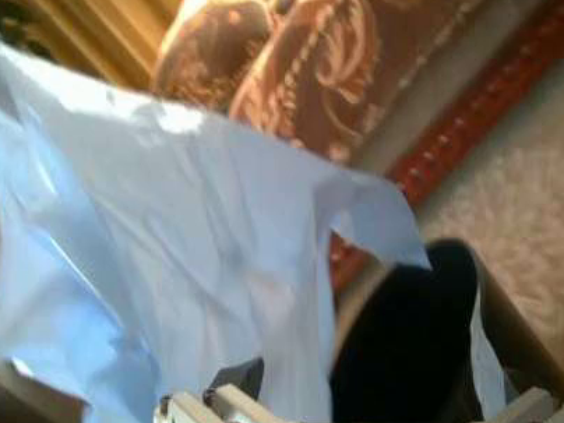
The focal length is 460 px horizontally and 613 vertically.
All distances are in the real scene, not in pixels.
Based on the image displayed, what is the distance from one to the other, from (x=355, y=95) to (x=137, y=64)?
2.078 metres

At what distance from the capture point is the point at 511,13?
0.778 m

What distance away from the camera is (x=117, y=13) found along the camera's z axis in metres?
2.537

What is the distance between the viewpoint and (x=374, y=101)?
2.650ft

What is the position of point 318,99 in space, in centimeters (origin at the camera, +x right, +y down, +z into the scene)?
(7.1, -15.4, 83.7)

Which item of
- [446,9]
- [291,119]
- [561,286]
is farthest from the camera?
[291,119]

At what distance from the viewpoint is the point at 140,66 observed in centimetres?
262.6

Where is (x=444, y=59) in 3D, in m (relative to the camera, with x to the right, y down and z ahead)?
(0.302, -0.212, 0.809)

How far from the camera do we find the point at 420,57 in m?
0.763

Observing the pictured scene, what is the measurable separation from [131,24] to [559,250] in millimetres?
2394

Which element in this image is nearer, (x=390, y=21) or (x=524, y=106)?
(x=390, y=21)

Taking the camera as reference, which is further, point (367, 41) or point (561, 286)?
point (367, 41)

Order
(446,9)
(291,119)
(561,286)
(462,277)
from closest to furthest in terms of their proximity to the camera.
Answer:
(462,277), (561,286), (446,9), (291,119)

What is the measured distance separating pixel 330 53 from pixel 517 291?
0.444m

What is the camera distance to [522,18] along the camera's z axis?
30.72 inches

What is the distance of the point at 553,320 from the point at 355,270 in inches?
18.73

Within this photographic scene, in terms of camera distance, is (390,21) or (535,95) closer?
(390,21)

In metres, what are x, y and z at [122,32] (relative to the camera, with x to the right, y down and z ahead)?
(-0.842, -0.717, 2.576)

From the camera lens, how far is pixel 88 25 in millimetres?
2548

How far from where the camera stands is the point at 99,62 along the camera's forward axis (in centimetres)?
261.9

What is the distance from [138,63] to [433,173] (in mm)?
2105

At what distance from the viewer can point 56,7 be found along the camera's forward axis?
250.4 cm

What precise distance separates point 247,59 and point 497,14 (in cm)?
53.2
